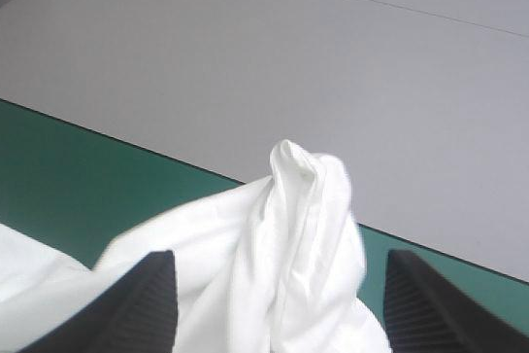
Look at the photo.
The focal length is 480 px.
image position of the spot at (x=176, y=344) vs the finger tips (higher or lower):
Lower
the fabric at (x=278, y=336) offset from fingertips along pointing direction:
10.0 centimetres
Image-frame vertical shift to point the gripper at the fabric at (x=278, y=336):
Down
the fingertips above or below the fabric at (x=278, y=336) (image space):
Above
